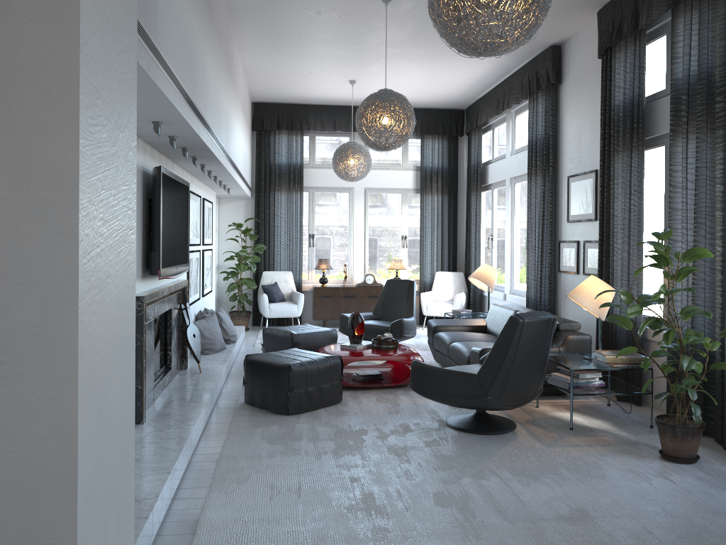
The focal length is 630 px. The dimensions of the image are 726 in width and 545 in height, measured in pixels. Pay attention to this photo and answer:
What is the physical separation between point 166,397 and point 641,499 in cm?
304

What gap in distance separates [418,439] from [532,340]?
95 centimetres

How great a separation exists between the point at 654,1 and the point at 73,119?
4.82 meters

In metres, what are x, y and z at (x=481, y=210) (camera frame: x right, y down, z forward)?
(1.67, -0.52, 8.87)

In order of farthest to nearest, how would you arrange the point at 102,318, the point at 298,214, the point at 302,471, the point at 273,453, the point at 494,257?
the point at 298,214 → the point at 494,257 → the point at 273,453 → the point at 302,471 → the point at 102,318

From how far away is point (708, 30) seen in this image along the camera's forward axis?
409cm

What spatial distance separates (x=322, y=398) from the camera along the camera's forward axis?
4705 millimetres

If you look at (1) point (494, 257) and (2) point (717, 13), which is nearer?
(2) point (717, 13)

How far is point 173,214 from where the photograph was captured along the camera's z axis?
4.47 meters

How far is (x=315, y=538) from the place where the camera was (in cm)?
262

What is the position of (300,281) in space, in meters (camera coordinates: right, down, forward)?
(-0.92, 0.51, 9.32)

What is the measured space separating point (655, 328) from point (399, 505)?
1893mm

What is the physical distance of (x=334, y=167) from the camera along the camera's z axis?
313 inches

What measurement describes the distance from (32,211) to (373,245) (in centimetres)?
884

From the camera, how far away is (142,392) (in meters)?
3.75

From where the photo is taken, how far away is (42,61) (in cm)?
78

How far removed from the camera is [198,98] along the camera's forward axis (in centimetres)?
378

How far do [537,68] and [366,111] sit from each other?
260 cm

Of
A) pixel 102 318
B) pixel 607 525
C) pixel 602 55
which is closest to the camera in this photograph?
pixel 102 318

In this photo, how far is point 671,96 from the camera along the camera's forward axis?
14.6ft

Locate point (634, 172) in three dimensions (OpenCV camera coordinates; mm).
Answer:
(2125, -589, 4924)

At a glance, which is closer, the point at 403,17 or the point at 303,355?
the point at 303,355
